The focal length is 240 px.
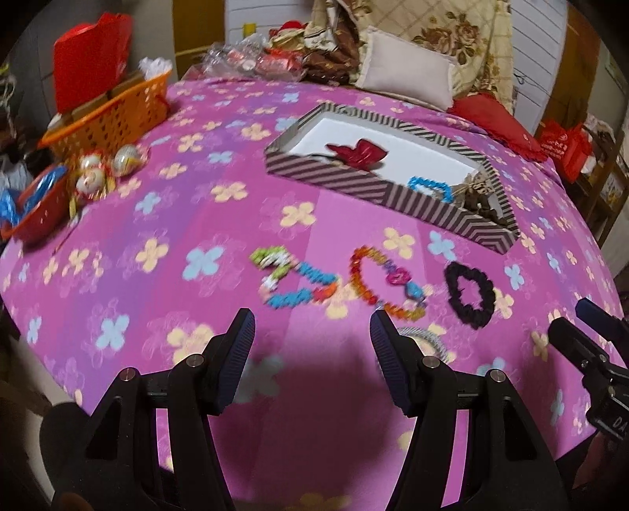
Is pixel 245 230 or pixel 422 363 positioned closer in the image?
pixel 422 363

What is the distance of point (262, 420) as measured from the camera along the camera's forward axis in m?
0.13

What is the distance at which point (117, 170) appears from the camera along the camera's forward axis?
0.855 feet

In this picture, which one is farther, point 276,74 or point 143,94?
point 276,74

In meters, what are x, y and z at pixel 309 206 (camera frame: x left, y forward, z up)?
(0.002, 0.257, 0.054)

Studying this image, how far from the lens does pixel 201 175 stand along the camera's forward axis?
285mm

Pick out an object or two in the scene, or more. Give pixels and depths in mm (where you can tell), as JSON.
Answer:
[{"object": "pink floral cover", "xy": [177, 219], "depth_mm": 234}, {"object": "orange bead bracelet", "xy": [392, 278]}]

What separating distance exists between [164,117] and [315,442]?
635mm

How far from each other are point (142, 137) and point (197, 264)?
0.40m

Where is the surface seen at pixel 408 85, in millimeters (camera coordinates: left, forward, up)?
(-375, 704, 663)

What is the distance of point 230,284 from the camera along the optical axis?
193mm

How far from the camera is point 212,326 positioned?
17.0 centimetres

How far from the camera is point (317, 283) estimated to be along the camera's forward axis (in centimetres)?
20.0

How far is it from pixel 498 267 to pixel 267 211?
277 mm

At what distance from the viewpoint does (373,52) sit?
71.4 centimetres

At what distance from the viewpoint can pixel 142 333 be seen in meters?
0.16

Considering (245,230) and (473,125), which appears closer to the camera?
(245,230)

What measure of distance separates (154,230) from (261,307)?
154 mm
